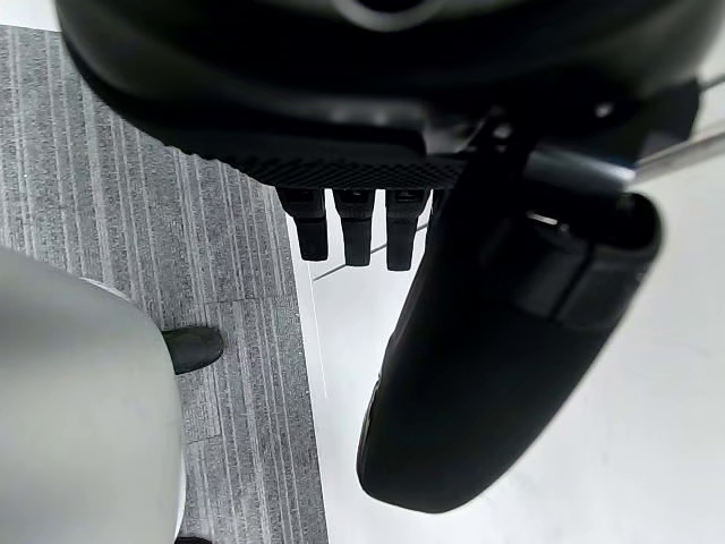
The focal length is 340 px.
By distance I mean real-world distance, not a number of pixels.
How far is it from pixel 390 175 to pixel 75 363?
0.116m

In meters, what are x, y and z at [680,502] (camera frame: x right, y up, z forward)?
(0.125, -0.089, 0.139)

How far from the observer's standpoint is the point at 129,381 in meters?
0.156

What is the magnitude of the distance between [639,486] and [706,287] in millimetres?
94

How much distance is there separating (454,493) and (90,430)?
107mm

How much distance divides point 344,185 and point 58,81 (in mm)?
693

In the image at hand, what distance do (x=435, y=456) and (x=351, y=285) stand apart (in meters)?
0.361

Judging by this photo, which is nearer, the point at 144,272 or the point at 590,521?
the point at 590,521

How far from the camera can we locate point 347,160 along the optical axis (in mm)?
61

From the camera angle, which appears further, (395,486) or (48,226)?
(48,226)

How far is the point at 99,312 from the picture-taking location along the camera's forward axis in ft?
0.552

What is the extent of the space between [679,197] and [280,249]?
578 mm

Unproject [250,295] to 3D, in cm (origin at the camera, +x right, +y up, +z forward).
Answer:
(-22.5, -1.2, 59.2)

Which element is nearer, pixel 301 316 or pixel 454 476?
pixel 454 476

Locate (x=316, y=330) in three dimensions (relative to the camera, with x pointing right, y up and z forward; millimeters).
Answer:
(-102, -68, 551)

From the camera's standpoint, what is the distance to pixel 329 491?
579 millimetres

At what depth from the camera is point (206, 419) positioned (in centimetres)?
54.3

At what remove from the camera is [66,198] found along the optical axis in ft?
1.607

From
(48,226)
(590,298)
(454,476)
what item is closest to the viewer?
(590,298)

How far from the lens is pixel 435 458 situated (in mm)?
64

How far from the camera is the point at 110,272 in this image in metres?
0.504

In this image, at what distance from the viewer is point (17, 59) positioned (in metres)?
0.470

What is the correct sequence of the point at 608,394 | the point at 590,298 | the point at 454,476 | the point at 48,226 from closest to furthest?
1. the point at 590,298
2. the point at 454,476
3. the point at 608,394
4. the point at 48,226
